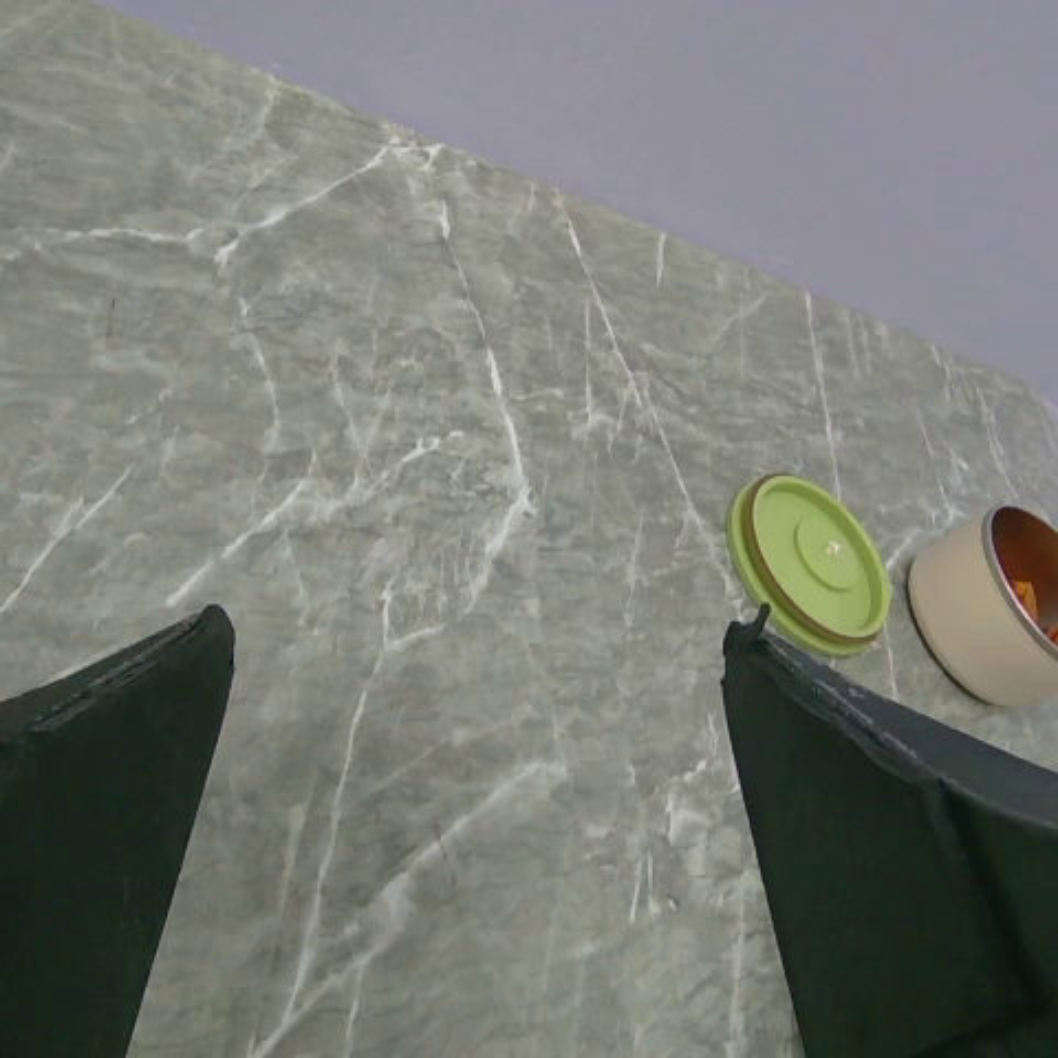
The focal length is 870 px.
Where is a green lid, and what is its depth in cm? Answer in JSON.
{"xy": [807, 560], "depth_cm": 49.1}
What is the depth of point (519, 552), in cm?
40.3
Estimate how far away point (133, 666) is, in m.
0.117
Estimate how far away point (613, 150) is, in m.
0.568
